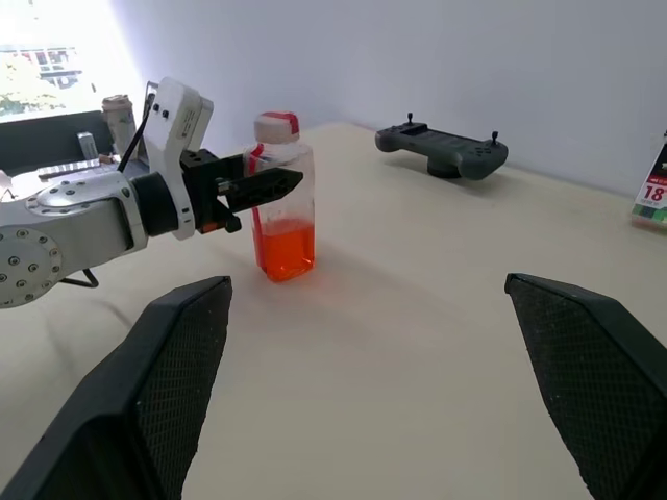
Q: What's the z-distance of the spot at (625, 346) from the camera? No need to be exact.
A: It's roughly 6 centimetres from the lens.
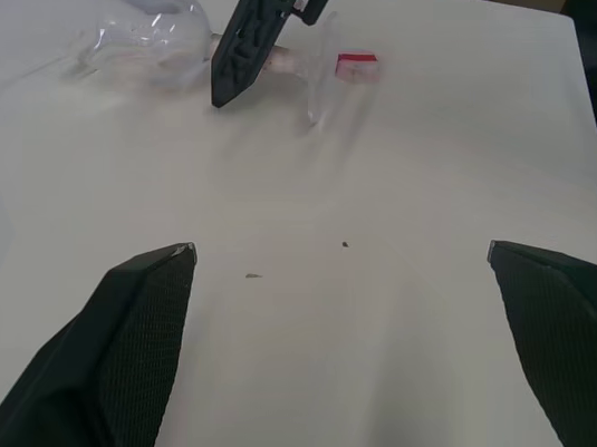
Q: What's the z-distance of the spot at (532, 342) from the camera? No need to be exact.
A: It's roughly 8 centimetres from the lens.
